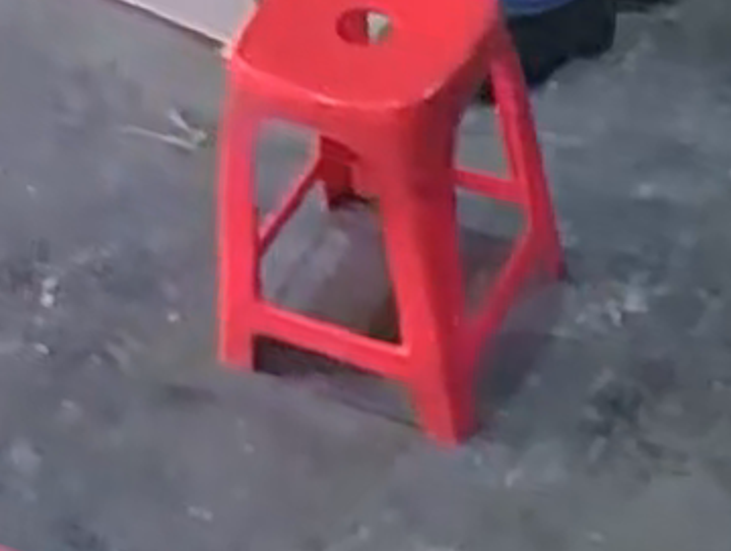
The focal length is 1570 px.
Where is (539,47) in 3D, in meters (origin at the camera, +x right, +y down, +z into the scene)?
(0.245, -0.320, 2.217)

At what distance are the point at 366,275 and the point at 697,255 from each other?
16.78 inches

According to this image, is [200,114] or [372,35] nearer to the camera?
[372,35]

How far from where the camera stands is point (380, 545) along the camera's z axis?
1711 millimetres

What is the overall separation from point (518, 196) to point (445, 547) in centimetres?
50.3

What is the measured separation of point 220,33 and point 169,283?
44.0 cm

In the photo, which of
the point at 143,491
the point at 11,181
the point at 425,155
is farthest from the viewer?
the point at 11,181

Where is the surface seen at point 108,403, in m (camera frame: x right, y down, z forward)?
(-0.310, 0.155, 1.912)

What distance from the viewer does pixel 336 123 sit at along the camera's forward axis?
1608mm

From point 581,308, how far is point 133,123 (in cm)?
71.0

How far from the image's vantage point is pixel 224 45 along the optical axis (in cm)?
230.7

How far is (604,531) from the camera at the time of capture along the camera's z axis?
1.73 meters

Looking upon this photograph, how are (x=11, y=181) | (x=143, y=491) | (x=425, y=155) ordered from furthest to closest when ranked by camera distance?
(x=11, y=181) → (x=143, y=491) → (x=425, y=155)

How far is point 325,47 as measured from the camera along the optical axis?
5.563ft

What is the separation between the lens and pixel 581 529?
1.74 metres

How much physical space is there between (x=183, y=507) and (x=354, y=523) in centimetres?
21.1

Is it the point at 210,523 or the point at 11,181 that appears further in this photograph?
the point at 11,181

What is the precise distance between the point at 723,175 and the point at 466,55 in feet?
1.88

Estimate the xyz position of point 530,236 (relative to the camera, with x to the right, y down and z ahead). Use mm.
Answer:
(208, -49, 1967)

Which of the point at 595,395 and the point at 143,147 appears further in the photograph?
the point at 143,147

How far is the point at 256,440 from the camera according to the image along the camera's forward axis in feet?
6.10

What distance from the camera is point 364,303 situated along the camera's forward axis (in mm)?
2050

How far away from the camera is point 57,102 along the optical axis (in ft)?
7.37
